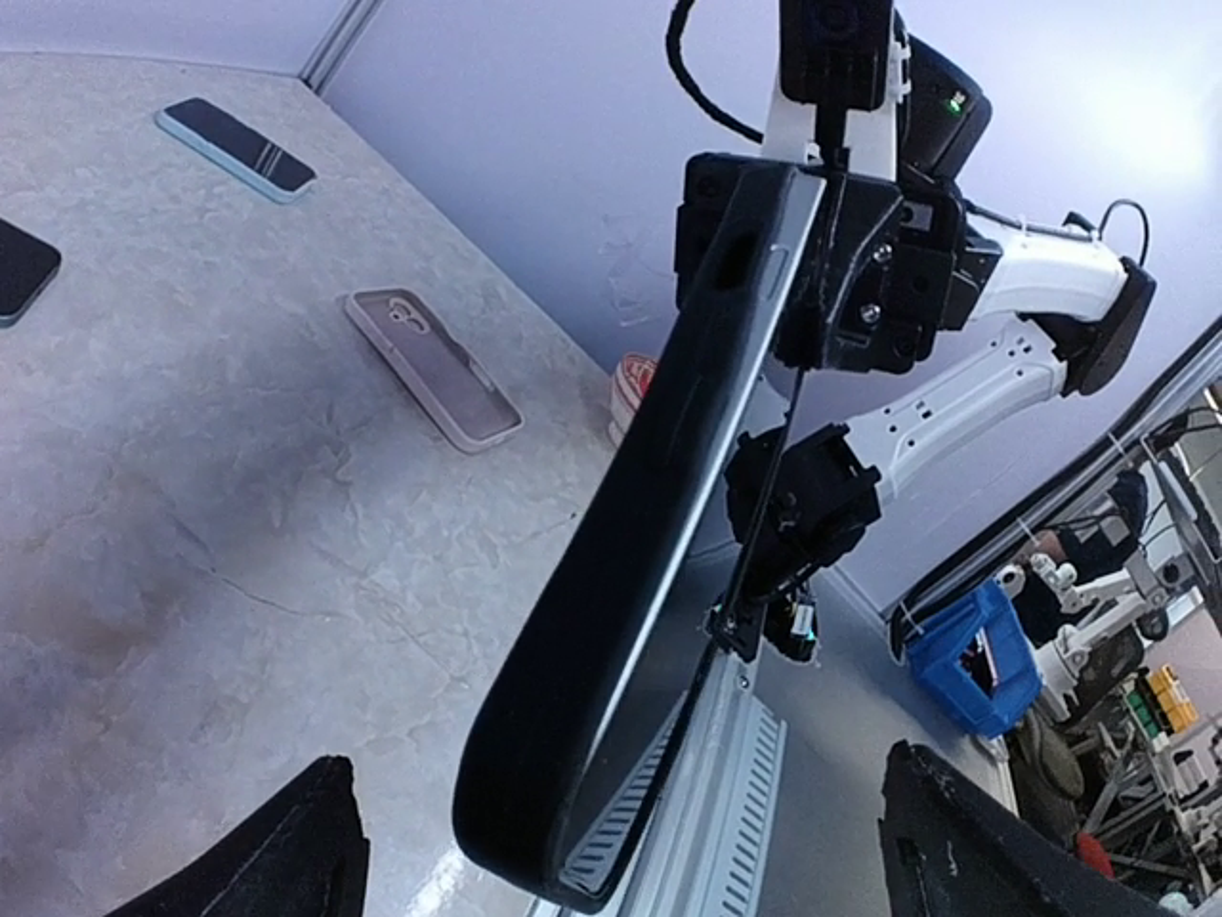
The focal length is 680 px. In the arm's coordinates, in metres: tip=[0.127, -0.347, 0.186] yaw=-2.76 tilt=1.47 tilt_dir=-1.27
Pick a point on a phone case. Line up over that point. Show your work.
Phone case: at (447, 381)
Spot straight below the gripper: below the picture
Error right in the picture ≈ -0.014 m
Error up in the picture ≈ 0.373 m
Picture right, in the arm's axes = (cos(yaw), sin(yaw)) = (cos(-2.76), sin(-2.76)) = (-0.928, -0.372)
Picture up, in the arm's axes = (-sin(yaw), cos(yaw)) = (0.372, -0.928)
Move = error right * picture right + error up * picture up = -0.014 * (-0.928, -0.372) + 0.373 * (0.372, -0.928) = (0.152, -0.341) m
Goal = tip + move = (0.127, -0.347) + (0.152, -0.341) = (0.279, -0.688) m
Length of the move = sqrt(0.152^2 + (-0.341)^2) = 0.373 m
Already lined up (within 0.02 m)? 0.373 >= 0.02, so no
